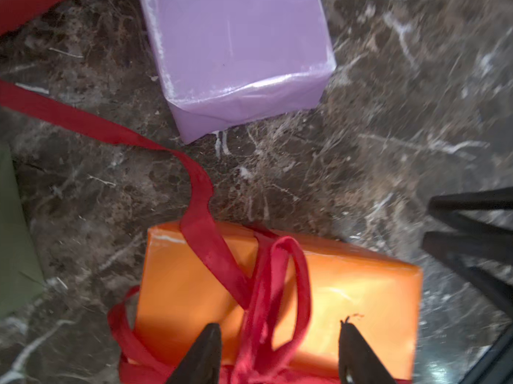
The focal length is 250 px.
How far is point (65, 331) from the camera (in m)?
0.22
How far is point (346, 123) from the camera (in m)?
0.27
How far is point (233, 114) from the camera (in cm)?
19.7
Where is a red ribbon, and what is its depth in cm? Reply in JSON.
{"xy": [259, 368], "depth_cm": 13.1}
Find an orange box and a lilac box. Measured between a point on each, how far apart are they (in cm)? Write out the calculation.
Orange box: pixel (367, 287), depth ≈ 15.7 cm
Lilac box: pixel (239, 34), depth ≈ 17.7 cm
Gap in the image plane ≈ 18.4 cm
Depth gap = 17.7 - 15.7 = 2.0 cm
Straight-line distance = sqrt(gap in the image plane^2 + depth gap^2) = sqrt(18.4^2 + 2.0^2) = 18.5 cm
